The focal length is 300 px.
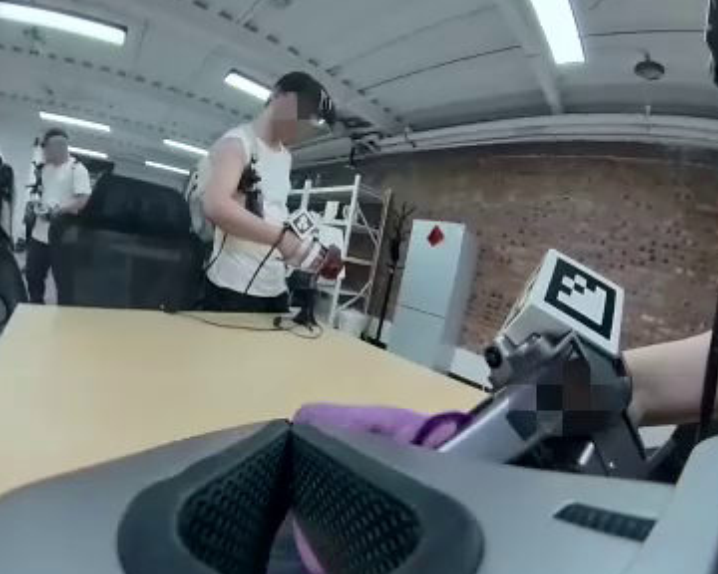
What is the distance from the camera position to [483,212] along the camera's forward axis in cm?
321.1

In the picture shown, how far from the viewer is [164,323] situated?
0.684 meters

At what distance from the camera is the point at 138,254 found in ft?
2.456

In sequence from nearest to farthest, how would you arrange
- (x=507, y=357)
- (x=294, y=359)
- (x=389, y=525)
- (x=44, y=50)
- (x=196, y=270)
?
(x=389, y=525) < (x=507, y=357) < (x=294, y=359) < (x=196, y=270) < (x=44, y=50)

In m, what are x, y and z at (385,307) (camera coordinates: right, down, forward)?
(0.329, 0.253, 3.702)

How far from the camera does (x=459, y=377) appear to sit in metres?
3.221

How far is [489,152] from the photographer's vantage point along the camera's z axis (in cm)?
317.1

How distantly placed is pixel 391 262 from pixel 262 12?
2898mm

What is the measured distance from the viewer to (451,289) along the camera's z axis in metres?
2.760

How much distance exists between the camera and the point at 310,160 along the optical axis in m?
4.844

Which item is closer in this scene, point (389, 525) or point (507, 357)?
point (389, 525)

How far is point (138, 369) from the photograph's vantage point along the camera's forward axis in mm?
428

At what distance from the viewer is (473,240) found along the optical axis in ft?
9.759

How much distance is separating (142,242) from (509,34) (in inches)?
109.63

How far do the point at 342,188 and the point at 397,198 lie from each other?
738mm

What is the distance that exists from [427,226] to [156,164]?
4.852 metres

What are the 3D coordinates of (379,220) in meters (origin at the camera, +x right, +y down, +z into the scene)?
(0.290, -0.878, 3.983)

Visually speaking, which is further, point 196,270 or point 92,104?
point 92,104

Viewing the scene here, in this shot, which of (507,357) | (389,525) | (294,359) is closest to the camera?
(389,525)

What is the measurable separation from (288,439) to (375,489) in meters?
0.040

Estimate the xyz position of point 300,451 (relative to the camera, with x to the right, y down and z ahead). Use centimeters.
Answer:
(-1.9, 5.8, 9.7)

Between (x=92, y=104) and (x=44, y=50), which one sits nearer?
(x=44, y=50)

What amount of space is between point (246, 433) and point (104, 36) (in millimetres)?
3150
